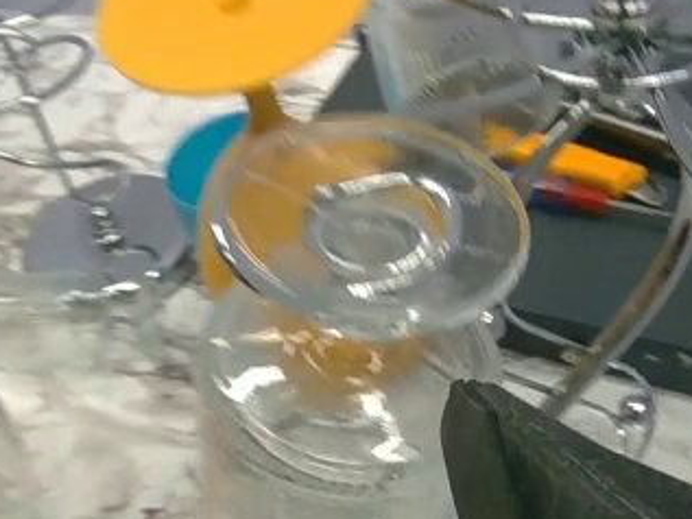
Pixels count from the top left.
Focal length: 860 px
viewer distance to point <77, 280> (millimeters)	618
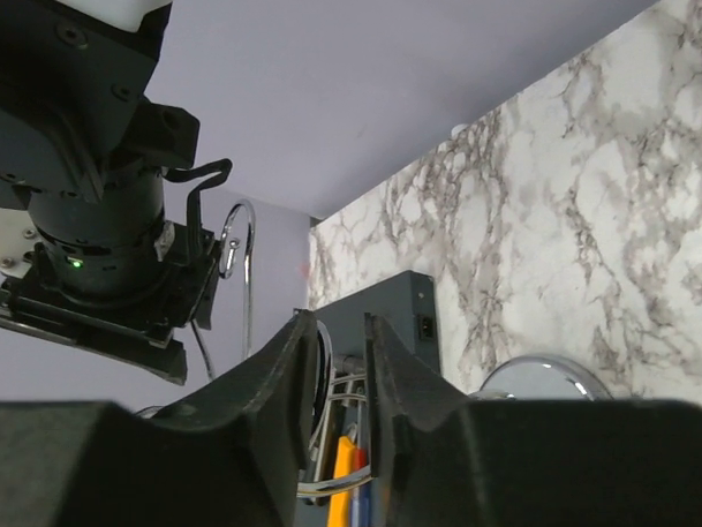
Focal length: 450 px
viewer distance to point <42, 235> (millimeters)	207
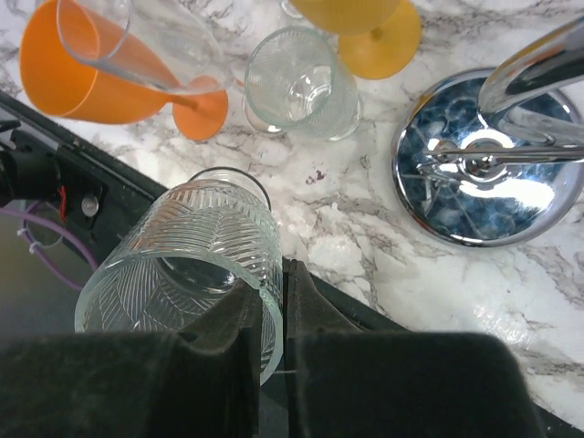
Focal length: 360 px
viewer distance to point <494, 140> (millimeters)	292
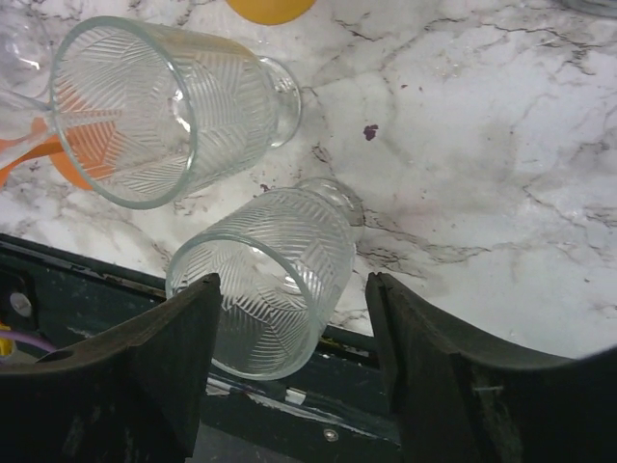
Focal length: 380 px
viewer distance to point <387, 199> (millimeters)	231
